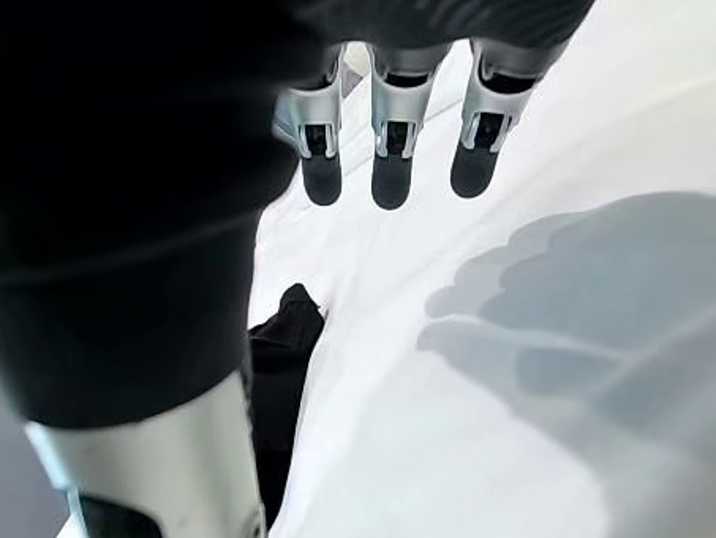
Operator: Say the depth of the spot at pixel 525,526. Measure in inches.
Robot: The distance between the lens and the spot at pixel 525,526 is 6.2 inches.
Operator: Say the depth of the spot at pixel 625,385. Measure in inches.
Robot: The distance between the lens and the spot at pixel 625,385 is 6.3 inches.
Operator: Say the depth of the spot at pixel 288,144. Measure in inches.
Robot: The distance between the lens and the spot at pixel 288,144 is 2.5 inches.
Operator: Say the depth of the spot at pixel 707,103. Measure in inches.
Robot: The distance between the lens and the spot at pixel 707,103 is 7.9 inches.
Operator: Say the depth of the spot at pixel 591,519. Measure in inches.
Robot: The distance between the lens and the spot at pixel 591,519 is 5.7 inches.
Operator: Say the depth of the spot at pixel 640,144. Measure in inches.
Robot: The distance between the lens and the spot at pixel 640,144 is 8.3 inches.
